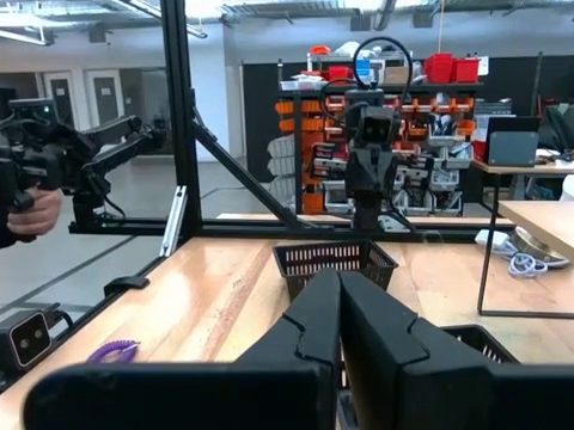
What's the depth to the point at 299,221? 77.4 cm
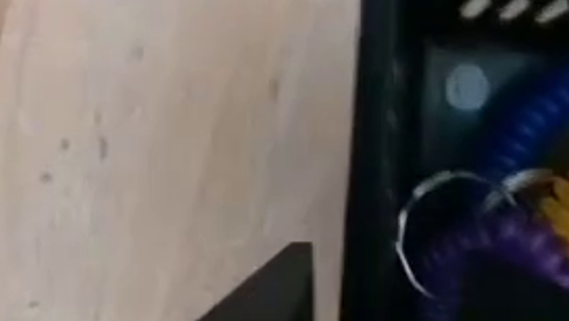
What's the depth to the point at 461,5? 11.0 cm
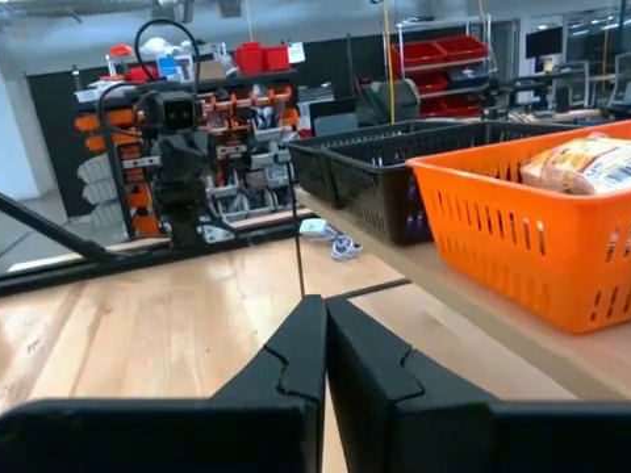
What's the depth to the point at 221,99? 216.2 cm
